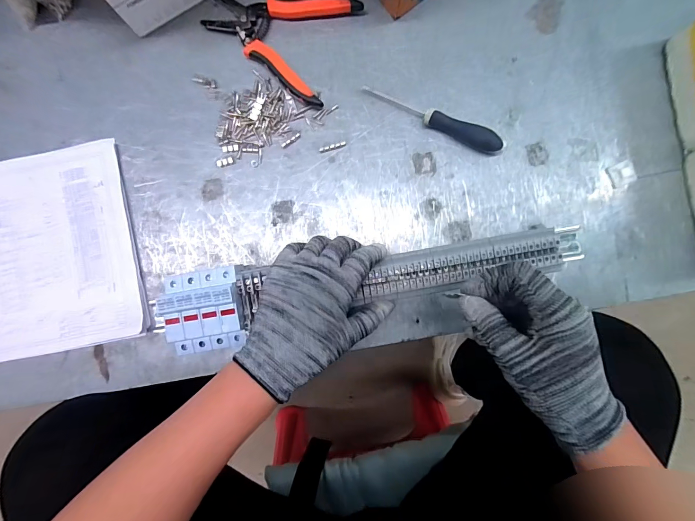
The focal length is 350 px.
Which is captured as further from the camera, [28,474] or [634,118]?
[634,118]

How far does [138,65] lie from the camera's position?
14.91 inches

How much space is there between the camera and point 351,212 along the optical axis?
0.38 m

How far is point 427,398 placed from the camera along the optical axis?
2.445 ft

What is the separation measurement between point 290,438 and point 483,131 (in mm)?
645

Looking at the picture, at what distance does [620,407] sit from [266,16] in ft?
1.58

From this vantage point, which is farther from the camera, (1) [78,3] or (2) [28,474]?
(1) [78,3]

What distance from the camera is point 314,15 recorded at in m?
0.38

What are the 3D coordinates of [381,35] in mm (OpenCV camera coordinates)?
(37, -250, 386)

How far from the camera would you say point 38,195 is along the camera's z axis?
0.37 meters

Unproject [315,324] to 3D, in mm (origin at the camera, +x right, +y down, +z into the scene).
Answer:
(-26, 51, 284)

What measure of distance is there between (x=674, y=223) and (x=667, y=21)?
0.22 metres

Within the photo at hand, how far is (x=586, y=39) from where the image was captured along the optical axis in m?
0.38

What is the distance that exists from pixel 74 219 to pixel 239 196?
0.582 ft

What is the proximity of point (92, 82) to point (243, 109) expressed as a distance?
0.577 feet

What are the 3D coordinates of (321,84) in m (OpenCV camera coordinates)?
(-0.028, -0.193, 0.381)

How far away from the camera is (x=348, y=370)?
81.2cm

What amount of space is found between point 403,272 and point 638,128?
0.31 meters

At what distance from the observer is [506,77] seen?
385 millimetres

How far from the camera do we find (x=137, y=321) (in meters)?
0.37
